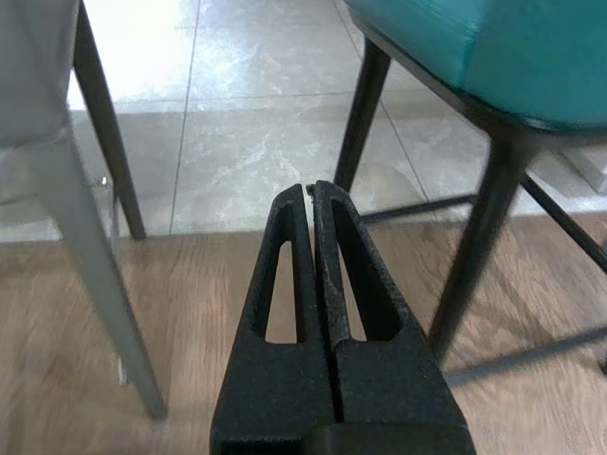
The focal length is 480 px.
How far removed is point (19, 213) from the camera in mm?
1054

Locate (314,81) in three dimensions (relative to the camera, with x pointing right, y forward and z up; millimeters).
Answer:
(32, 1532, 466)

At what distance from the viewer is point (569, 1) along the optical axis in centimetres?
32.5

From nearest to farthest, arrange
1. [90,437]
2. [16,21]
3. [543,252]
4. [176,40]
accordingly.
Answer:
[16,21]
[90,437]
[543,252]
[176,40]

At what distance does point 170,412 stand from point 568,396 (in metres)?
0.64

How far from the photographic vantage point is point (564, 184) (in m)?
1.20

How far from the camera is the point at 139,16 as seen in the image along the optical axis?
1888mm

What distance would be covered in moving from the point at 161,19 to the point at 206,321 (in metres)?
1.48

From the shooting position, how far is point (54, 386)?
77.6 centimetres

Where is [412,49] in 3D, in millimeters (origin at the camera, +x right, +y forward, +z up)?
(105, 470, 173)

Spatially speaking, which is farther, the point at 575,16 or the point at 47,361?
the point at 47,361

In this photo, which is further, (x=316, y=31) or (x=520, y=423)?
(x=316, y=31)

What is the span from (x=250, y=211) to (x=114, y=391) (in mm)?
476

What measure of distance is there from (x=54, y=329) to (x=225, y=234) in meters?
0.38

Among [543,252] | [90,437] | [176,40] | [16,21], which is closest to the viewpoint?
[16,21]

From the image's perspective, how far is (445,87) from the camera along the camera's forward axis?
17.64 inches

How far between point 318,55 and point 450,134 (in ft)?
1.94

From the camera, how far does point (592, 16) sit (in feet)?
1.07

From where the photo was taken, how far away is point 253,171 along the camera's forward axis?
1194 millimetres

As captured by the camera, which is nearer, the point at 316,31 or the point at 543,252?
the point at 543,252

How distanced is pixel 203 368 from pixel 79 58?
53.1 centimetres

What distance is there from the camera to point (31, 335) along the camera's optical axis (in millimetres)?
837

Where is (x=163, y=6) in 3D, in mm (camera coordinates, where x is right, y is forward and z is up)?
(-593, 1971, 934)
